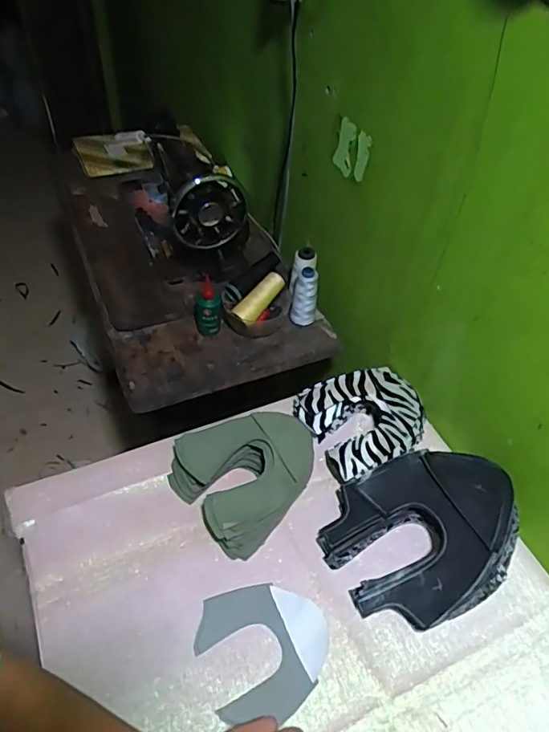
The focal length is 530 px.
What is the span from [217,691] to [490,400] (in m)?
0.485

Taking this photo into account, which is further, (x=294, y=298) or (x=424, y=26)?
(x=294, y=298)

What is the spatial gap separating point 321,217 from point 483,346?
0.488 metres

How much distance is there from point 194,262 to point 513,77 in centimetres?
64.1

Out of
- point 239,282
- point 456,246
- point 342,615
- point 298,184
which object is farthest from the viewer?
point 298,184

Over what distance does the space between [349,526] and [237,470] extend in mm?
183

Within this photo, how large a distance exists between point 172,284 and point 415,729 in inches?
31.59

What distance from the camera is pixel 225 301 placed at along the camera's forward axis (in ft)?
3.091

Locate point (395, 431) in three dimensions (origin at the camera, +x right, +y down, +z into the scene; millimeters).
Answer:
(175, 95, 764)

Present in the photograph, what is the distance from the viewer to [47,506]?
70.8 cm

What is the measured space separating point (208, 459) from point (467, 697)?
0.413 metres

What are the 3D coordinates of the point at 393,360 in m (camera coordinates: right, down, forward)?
(0.204, -0.009, 0.904)

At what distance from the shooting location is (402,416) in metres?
0.774

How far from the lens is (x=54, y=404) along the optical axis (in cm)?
181.2

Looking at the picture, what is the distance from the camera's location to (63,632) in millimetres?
615

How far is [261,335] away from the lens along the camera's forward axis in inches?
38.37

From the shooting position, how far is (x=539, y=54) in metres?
0.515

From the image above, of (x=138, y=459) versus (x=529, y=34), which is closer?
(x=529, y=34)

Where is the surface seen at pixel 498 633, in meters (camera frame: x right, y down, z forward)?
(0.272, 0.324, 0.639)

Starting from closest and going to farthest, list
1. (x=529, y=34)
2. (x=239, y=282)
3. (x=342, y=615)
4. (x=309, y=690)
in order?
1. (x=529, y=34)
2. (x=309, y=690)
3. (x=342, y=615)
4. (x=239, y=282)

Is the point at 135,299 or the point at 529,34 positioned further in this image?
the point at 135,299

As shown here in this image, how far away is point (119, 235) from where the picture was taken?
114.4 centimetres

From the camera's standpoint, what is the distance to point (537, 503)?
26.95 inches
